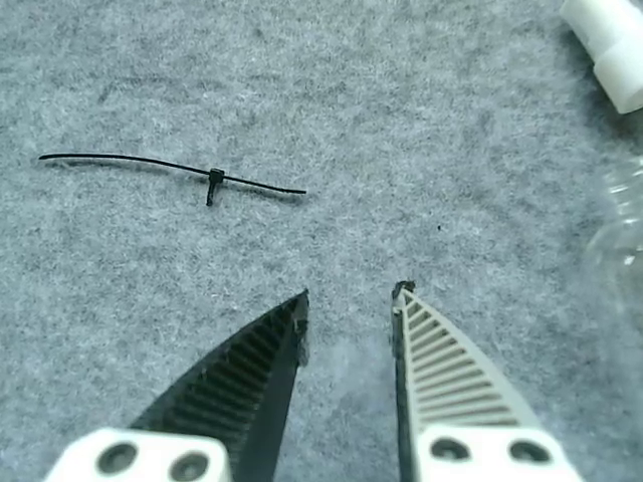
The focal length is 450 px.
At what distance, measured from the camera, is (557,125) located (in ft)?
0.500

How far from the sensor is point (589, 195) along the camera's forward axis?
0.148 meters

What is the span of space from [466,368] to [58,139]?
0.578 feet

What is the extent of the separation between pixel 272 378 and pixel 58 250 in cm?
12.1

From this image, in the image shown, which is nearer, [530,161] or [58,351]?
[530,161]

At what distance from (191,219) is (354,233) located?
0.062 m

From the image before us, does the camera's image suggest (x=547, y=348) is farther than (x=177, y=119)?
No

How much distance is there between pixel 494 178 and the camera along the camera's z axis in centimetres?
15.4

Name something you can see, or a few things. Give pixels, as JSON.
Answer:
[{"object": "black cable tie", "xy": [215, 179]}]

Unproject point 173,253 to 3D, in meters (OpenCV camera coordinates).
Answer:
(-0.055, 0.005, 0.170)

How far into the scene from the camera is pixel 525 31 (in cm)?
15.8

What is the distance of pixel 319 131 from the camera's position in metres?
0.166

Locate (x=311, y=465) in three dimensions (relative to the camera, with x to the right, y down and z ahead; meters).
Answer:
(-0.003, 0.076, 0.153)

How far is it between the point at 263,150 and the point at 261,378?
93mm

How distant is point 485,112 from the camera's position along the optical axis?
15.7cm

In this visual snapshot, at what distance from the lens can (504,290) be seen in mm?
149

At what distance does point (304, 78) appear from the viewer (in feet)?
0.556
